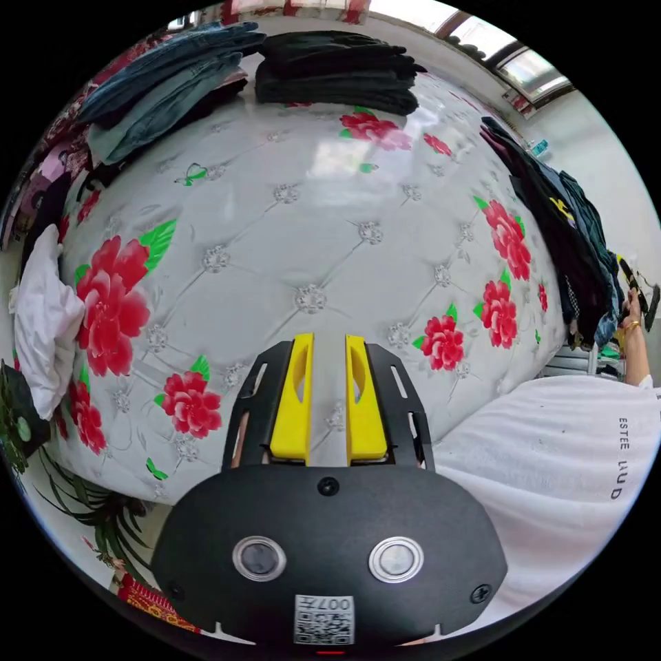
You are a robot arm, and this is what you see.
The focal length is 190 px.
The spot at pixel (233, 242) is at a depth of 24.0cm.
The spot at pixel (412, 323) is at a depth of 29.2cm.
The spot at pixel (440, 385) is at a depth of 30.0cm.
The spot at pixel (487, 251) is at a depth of 33.8cm.
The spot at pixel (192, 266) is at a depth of 22.7cm.
